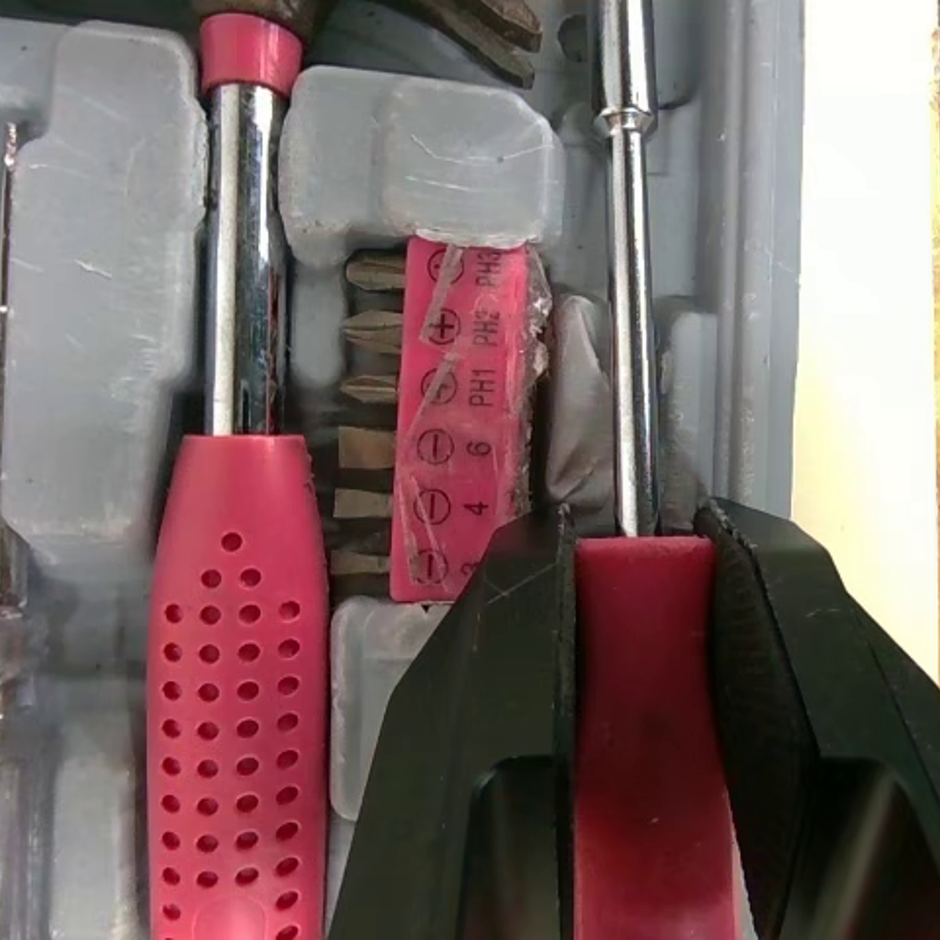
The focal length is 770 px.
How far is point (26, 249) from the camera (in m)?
0.095
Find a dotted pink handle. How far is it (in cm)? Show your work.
Location: (237, 621)
Endpoints: (147, 688), (326, 688)
Apparent size = 326 - 147 = 179 px
Real size ≈ 2.2 cm
Depth = focal length * real size / apparent size = 770 * 2.2 / 179 = 9.5 cm
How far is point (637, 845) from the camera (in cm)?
8.2
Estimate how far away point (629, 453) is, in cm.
10.2
